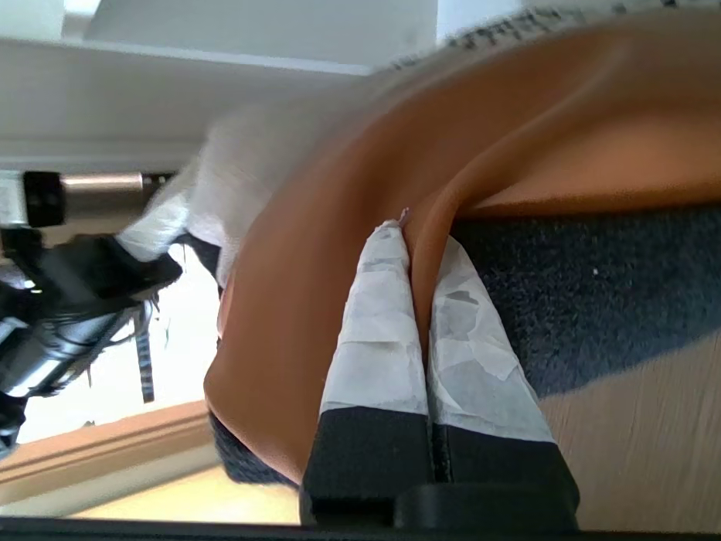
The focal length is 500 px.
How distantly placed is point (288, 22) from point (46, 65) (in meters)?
0.238

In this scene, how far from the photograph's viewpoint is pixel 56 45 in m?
0.452

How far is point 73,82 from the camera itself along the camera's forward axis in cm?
46.9

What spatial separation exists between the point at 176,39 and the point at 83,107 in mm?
113

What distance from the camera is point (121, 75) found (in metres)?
0.488

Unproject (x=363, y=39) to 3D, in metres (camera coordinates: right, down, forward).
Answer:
(0.003, -0.272, 0.587)

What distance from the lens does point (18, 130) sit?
468 mm

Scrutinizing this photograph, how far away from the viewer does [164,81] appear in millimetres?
512

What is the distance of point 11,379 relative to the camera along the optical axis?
40.8 centimetres

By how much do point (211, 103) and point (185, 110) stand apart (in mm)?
28

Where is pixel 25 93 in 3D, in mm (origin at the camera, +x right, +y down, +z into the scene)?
(-306, -162, 454)

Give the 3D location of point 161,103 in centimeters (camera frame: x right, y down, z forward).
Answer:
(-20.8, -17.4, 52.1)

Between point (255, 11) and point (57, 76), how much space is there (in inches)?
7.95

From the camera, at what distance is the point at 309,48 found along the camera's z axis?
558 mm

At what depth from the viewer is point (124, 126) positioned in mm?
511

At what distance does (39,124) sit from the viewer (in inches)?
18.66
